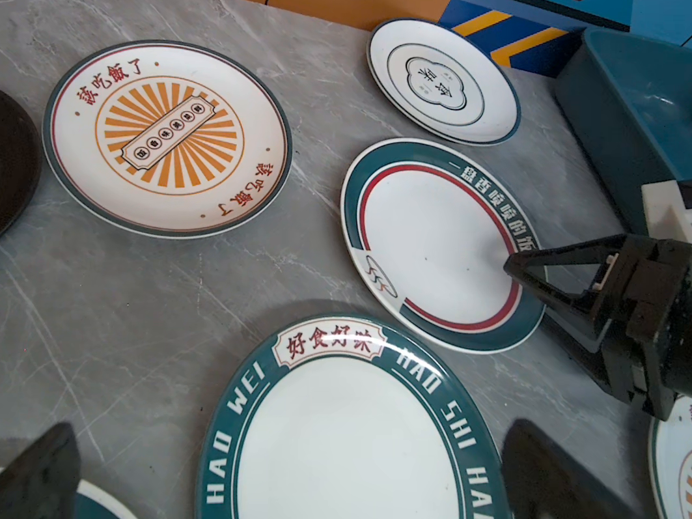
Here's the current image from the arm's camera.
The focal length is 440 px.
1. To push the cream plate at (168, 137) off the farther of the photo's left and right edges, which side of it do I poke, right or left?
Left
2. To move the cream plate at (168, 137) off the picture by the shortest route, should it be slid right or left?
Left
